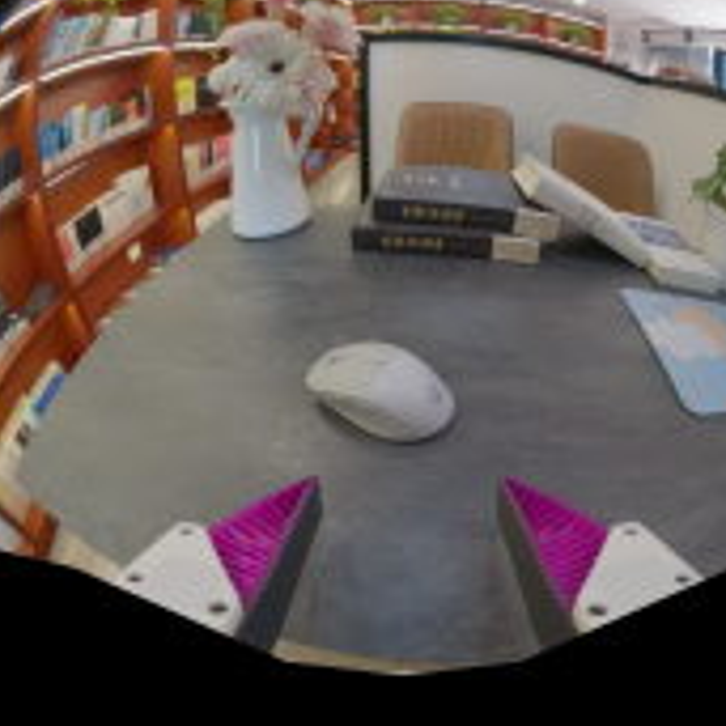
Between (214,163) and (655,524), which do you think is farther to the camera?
(214,163)

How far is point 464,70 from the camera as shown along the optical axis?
1.015 metres

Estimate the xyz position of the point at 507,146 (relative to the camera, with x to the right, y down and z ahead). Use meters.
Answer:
(0.486, -0.752, 1.060)

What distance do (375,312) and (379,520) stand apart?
20.7 centimetres

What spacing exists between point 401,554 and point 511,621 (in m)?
0.076

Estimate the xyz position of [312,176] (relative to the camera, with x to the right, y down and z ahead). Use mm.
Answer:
(-539, -1808, 3293)

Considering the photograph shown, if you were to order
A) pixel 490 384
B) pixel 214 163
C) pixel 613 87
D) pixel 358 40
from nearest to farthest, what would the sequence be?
pixel 490 384
pixel 358 40
pixel 613 87
pixel 214 163

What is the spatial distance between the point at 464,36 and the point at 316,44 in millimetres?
1079

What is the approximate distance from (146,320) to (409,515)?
35.3 cm

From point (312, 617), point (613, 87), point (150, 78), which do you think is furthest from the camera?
point (150, 78)

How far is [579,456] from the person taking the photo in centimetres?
22.2

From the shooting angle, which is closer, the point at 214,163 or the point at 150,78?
the point at 150,78

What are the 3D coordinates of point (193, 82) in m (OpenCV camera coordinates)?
(-0.999, -1.490, 1.417)

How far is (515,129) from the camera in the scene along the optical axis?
1.124 m

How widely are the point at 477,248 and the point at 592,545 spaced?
0.393 meters

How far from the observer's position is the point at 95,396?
0.953 feet

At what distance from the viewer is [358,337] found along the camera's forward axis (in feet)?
1.085

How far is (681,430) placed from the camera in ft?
0.712

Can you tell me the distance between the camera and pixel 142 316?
0.385 meters

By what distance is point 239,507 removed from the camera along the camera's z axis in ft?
0.712

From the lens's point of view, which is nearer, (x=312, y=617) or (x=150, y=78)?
(x=312, y=617)

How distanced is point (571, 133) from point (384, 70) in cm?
75.4

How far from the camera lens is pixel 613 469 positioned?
0.685ft
